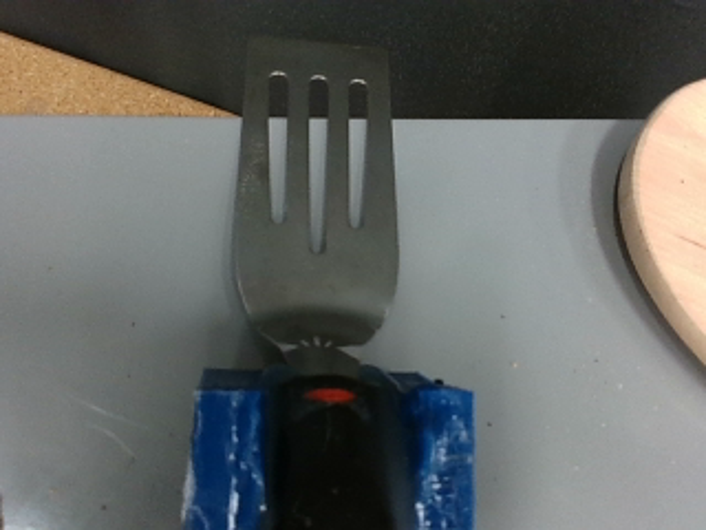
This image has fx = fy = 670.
sensor-to-surface at x=426, y=259 distance (cm) = 18
the surface at x=104, y=126 z-depth (cm) = 18
the surface at x=177, y=380 depth estimate (cm) = 16
the surface at x=232, y=232 / the surface at x=104, y=126 distance (cm) = 4
est. distance the surface at x=126, y=308 to the surface at x=336, y=288 (cm) = 5
